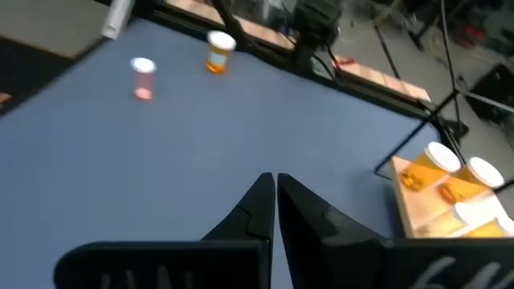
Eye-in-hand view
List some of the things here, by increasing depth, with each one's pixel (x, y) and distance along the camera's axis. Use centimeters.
wooden tray: [417, 209]; 35.2 cm
black metal frame: [433, 116]; 35.4 cm

